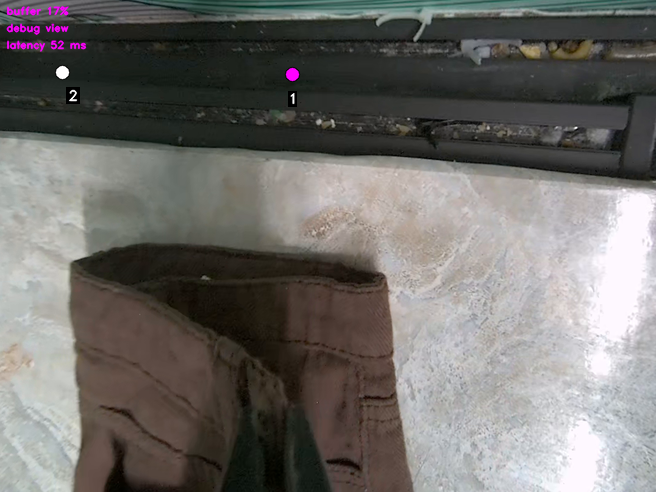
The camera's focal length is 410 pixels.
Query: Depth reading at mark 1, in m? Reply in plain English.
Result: The z-distance from the camera to mark 1 is 0.229 m.
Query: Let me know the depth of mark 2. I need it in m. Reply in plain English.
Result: As far as I can tell, mark 2 is 0.258 m from the camera.
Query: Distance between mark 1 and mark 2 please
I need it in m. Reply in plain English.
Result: The distance of mark 1 from mark 2 is about 0.172 m.
